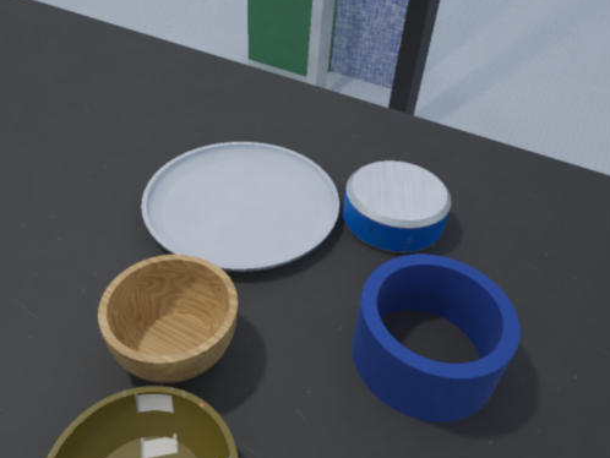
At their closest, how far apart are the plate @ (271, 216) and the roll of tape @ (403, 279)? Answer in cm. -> 6.3
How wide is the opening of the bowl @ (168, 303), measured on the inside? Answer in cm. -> 7.4
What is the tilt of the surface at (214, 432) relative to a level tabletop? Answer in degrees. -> 66
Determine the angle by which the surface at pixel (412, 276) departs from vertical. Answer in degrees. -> 0
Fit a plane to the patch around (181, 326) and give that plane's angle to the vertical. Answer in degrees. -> 90
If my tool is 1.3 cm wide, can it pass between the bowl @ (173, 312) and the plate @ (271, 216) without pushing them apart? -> Yes.
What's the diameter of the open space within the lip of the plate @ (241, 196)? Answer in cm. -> 15.9
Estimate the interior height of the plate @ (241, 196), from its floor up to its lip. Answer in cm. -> 1.1
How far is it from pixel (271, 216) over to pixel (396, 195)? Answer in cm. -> 10.5
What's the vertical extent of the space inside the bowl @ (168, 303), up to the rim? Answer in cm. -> 4.0
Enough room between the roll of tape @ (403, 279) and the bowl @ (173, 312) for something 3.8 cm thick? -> Yes.
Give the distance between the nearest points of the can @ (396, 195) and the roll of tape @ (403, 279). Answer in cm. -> 4.5
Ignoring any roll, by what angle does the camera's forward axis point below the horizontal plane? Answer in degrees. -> 43
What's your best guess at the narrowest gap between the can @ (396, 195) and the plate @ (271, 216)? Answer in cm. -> 0.4
